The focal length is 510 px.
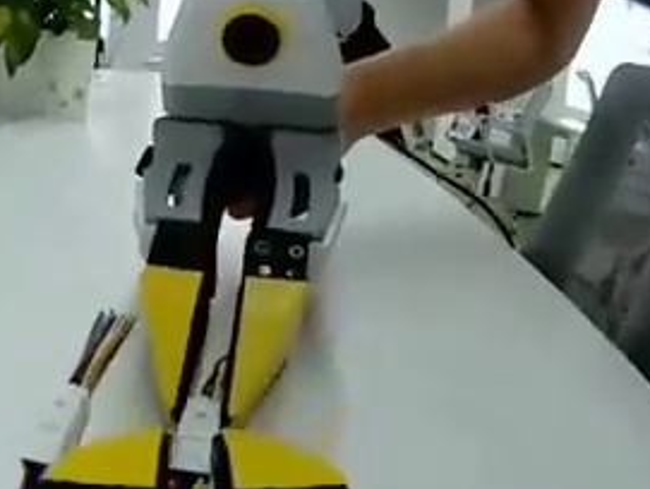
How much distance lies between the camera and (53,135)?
1.683ft

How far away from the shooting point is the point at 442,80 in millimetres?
347

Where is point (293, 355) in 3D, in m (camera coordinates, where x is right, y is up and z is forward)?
(-0.012, -0.046, 0.204)

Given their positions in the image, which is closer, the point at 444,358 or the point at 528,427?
the point at 528,427

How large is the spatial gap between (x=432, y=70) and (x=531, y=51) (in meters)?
0.095

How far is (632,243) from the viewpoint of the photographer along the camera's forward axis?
10.69 inches

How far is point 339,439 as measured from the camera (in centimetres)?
16.1

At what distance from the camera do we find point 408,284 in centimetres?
29.1

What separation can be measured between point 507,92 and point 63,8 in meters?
0.553

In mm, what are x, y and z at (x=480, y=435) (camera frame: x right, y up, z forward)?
(60, -70, 172)

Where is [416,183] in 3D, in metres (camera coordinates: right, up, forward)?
(0.099, 0.063, 0.537)

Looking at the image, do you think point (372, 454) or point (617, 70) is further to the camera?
point (617, 70)

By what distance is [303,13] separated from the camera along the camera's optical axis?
0.180 meters

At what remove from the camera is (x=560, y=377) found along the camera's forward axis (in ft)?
0.703

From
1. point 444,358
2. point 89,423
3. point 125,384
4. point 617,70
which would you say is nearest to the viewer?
point 89,423

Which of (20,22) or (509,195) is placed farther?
(509,195)

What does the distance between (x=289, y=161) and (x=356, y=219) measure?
0.592 feet

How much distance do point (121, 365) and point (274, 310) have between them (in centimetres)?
6.4

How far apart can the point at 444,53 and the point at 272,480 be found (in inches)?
12.89

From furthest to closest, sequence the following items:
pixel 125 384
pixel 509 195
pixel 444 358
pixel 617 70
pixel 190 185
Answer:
pixel 509 195
pixel 617 70
pixel 444 358
pixel 190 185
pixel 125 384

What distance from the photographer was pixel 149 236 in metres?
0.175

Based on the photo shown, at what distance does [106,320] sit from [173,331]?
5.5cm

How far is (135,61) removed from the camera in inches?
189.18
